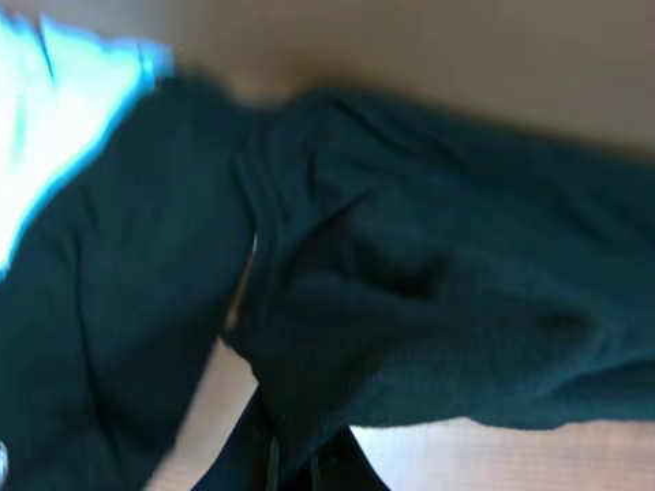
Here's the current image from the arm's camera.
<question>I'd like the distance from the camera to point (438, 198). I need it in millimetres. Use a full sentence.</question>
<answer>In this image, the depth of point (438, 198) is roughly 418 millimetres.</answer>
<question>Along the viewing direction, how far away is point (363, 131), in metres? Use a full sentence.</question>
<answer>Seen from the camera, point (363, 131) lies at a depth of 0.432 metres.</answer>
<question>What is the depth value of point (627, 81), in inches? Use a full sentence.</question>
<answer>The camera is separated from point (627, 81) by 13.8 inches.</answer>
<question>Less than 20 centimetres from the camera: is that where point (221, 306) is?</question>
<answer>nope</answer>
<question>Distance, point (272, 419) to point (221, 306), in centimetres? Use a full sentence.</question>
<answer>The Euclidean distance from point (272, 419) to point (221, 306) measures 34.8 centimetres.</answer>
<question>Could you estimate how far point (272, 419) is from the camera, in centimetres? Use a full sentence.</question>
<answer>Seen from the camera, point (272, 419) lies at a depth of 7.4 centimetres.</answer>
